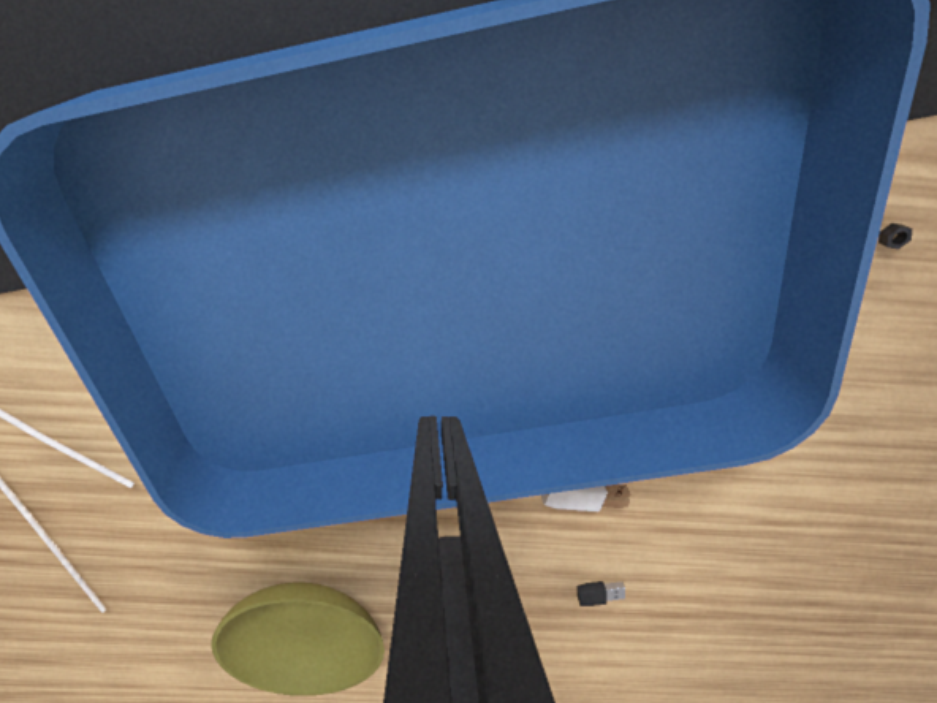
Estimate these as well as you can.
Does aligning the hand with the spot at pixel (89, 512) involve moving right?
No.
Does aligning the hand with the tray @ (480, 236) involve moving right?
Yes.
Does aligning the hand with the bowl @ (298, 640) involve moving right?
No.
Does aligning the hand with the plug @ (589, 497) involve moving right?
Yes.
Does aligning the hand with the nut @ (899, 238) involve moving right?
Yes.
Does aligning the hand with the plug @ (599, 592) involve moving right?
Yes.
